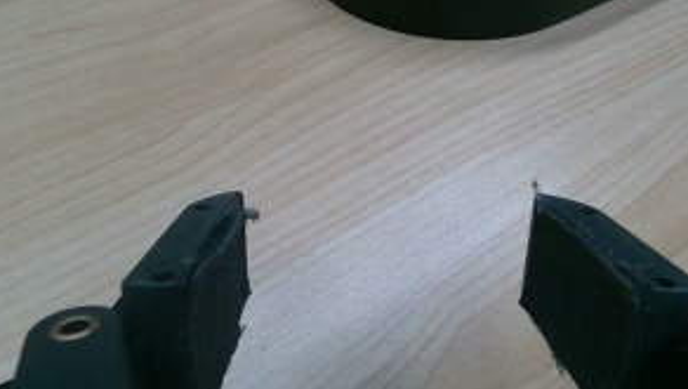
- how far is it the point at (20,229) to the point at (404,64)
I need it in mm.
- The distance is about 154 millimeters.
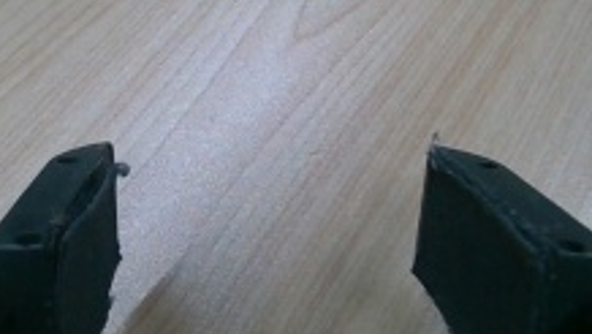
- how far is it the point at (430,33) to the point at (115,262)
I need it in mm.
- The distance is about 94 millimeters.
